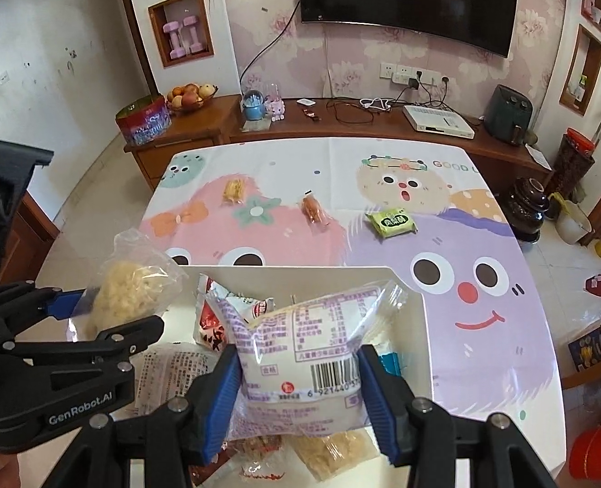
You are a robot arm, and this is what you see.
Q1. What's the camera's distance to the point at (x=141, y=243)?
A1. 0.17 m

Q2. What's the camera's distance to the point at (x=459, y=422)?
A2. 0.06 m

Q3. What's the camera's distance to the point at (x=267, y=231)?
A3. 0.41 m

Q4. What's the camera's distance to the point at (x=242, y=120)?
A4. 1.28 m

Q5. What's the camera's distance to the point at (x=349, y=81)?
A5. 1.32 m

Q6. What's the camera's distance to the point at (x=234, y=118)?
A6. 1.19 m

